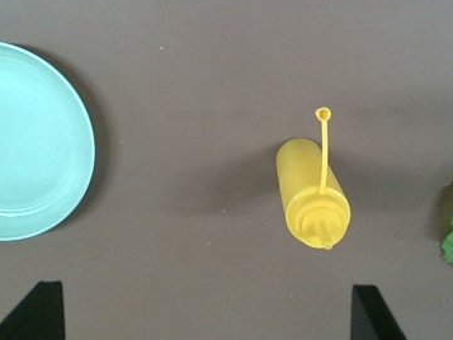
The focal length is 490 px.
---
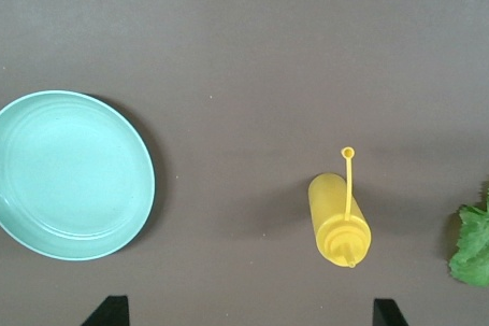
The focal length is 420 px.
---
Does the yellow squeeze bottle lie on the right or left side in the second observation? Right.
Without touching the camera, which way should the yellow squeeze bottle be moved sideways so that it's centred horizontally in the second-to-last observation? Left.
